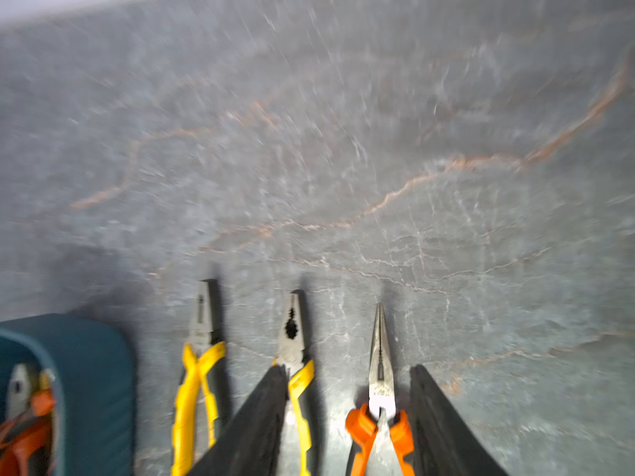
Could you estimate how far the surface at [563, 252] is from the camera? (Unit: centimeters) Roughly is fine. Number only.
16
Tell me the distance from the viewpoint to the surface at [465, 445]. (Unit: centimeters) Roughly is fine. Number only.
6
Estimate the true distance between the surface at [563, 252] and the surface at [465, 445]. (Unit: centimeters) Roughly is fine. Number only.
16
